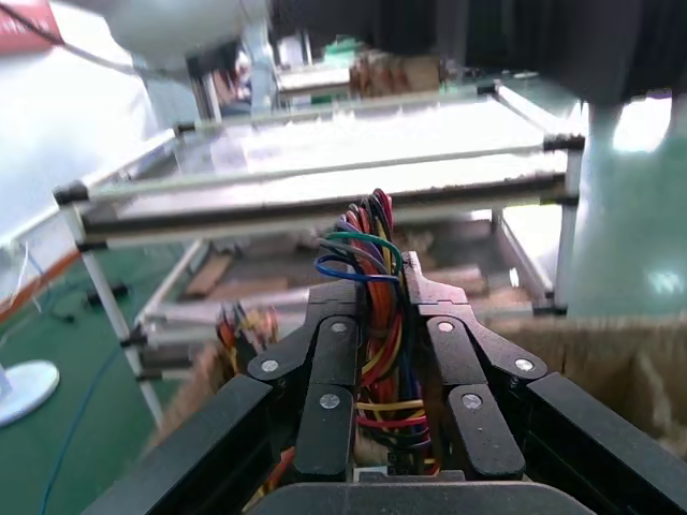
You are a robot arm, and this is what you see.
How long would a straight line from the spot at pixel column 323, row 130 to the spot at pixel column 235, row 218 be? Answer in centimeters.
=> 52 centimeters.
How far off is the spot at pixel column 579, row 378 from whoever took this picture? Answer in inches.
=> 12 inches.
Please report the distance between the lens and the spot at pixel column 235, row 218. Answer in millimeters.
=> 1014 millimeters.
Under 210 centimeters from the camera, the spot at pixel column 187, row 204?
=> Yes.
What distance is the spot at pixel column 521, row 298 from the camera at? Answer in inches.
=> 48 inches.
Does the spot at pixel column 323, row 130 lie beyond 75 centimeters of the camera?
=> Yes.
